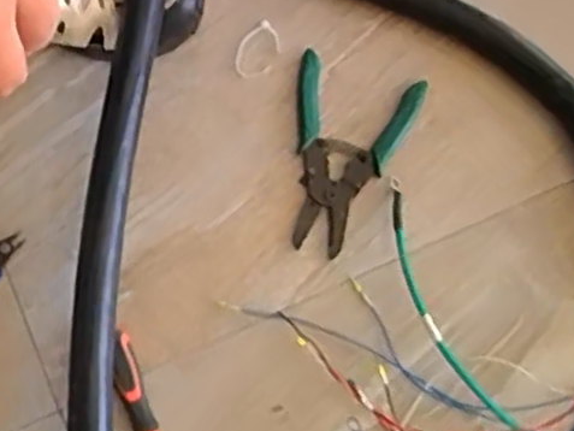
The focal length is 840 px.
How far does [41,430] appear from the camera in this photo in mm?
616

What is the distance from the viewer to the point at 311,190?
68.1 cm

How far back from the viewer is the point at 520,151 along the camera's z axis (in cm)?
71.1

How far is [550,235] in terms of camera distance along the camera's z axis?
2.291 ft

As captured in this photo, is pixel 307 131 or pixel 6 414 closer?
pixel 6 414

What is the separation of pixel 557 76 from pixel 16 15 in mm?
539

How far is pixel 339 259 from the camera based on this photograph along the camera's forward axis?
26.52 inches

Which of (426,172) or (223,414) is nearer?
(223,414)

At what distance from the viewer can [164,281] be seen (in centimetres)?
65.7

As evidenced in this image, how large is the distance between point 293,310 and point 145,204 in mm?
144

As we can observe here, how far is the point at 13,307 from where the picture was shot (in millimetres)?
637

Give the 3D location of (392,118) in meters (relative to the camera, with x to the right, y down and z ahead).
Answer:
(0.085, -0.079, 0.694)

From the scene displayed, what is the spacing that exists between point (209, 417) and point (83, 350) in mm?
115

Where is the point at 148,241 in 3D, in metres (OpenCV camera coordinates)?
(-0.110, 0.021, 0.665)

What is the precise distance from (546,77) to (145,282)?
365 mm

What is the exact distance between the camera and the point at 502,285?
0.69 meters

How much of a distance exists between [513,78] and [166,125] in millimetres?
291

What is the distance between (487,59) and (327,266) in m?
0.23

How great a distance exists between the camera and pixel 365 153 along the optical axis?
2.268 feet

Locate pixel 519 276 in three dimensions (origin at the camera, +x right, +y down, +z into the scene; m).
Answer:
(0.182, 0.047, 0.693)
